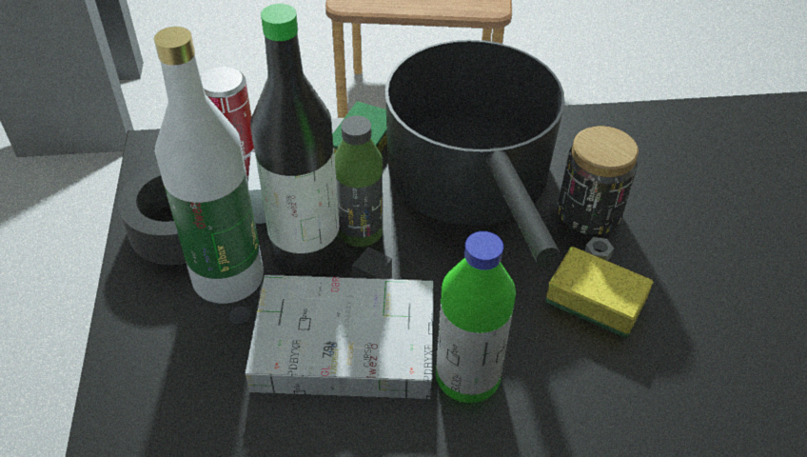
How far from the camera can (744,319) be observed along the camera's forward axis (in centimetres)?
84.6

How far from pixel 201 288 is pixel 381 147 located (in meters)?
0.292

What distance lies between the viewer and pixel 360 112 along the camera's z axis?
102.7 cm

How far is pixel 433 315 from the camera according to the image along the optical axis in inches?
33.26

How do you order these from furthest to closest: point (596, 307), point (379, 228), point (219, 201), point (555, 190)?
point (555, 190), point (379, 228), point (596, 307), point (219, 201)

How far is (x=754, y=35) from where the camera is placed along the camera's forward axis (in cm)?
265.0

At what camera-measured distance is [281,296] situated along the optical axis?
819 mm

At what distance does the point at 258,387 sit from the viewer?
774mm

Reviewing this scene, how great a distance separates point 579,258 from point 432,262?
0.157 meters

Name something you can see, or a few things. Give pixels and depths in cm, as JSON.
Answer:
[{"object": "jar", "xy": [598, 180], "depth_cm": 85.9}, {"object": "bottle", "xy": [475, 321], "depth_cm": 68.1}]

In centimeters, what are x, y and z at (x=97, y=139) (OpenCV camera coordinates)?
(-82.3, -23.9, 219.9)

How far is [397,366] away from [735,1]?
2489mm

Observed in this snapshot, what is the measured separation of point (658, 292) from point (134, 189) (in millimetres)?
576

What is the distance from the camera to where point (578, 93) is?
2.435m

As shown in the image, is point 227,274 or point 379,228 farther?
point 379,228

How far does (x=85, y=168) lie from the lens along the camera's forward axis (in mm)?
2195

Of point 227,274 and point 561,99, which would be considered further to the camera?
point 561,99

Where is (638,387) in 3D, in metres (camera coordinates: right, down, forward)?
(0.226, 0.153, 0.789)
